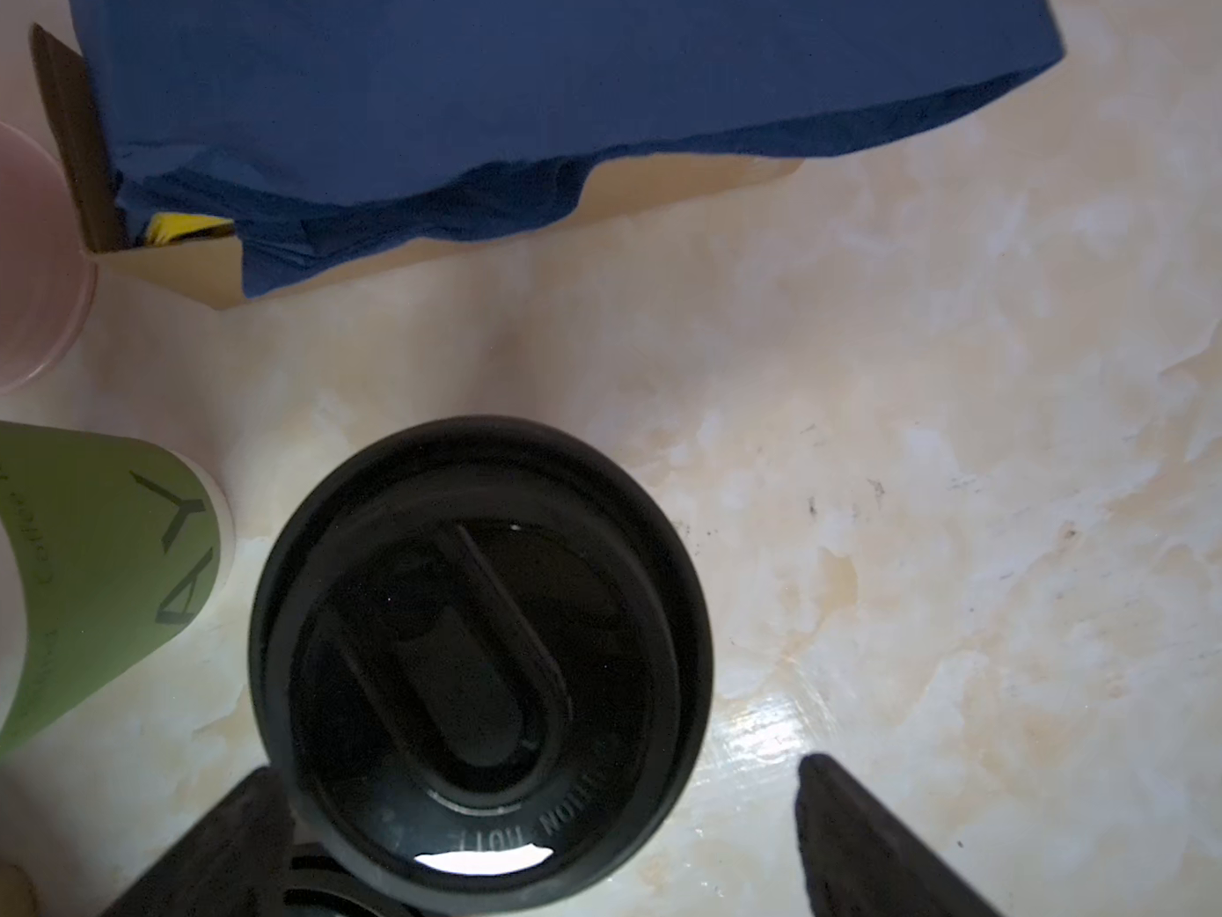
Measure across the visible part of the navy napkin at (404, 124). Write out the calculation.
Actual span ≈ 18.7 cm
Edge pixels: (102, 124), (944, 124)
Span in the image = 944 - 102 = 842 px
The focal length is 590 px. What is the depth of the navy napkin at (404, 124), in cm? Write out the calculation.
Distance = focal length × actual span / span in the image = 590 × 18.7 / 842 = 13.1 cm
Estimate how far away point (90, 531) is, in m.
0.139
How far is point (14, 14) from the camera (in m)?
0.210
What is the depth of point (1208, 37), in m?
0.197
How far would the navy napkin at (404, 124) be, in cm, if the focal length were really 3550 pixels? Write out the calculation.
Distance = focal length × actual span / span in the image = 3550 × 18.7 / 842 = 78.8 cm
